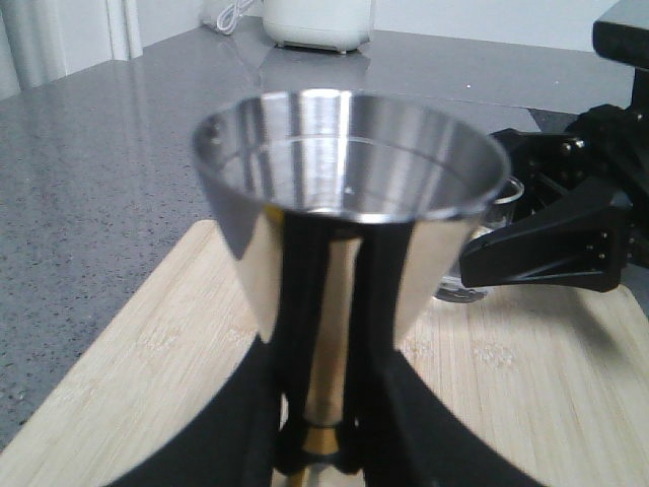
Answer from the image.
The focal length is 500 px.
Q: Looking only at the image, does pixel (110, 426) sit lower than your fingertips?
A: yes
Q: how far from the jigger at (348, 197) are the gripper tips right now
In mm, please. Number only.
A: 45
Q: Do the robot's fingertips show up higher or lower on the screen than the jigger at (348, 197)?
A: lower
